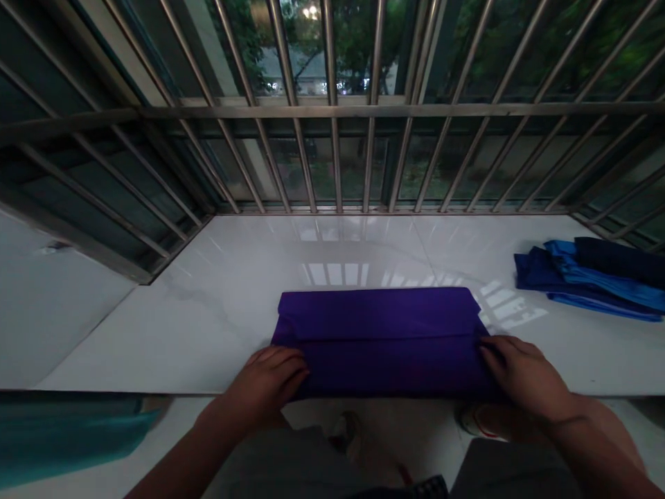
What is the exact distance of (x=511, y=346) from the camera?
1.202 feet

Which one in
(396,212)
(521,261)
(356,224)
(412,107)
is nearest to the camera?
(412,107)

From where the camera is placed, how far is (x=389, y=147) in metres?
0.677

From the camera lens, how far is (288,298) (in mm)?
539

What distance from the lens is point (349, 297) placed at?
516 mm

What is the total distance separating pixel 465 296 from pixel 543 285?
0.706 ft

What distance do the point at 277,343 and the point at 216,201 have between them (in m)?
0.765

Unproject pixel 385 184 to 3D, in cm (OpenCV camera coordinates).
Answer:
(20.5, -33.1, 80.3)

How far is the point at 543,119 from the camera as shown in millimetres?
500

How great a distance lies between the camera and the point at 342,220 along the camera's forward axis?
89.2cm

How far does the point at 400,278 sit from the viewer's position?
133.9 centimetres

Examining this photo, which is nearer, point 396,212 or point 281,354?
point 281,354

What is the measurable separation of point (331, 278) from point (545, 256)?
3.574ft

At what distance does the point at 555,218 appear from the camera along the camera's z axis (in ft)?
2.546

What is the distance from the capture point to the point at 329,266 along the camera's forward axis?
4.250 feet

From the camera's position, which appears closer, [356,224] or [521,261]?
[521,261]

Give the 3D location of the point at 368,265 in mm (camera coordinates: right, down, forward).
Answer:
(218, 121, 1272)

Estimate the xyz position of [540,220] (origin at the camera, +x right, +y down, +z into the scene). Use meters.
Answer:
(0.830, -0.155, 0.785)

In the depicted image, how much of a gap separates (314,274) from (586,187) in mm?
1379

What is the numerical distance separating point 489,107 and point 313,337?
822mm

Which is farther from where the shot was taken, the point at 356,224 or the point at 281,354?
the point at 356,224

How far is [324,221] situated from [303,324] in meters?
0.557

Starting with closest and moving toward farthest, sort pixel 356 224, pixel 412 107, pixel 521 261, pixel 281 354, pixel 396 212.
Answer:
pixel 281 354 < pixel 412 107 < pixel 521 261 < pixel 396 212 < pixel 356 224
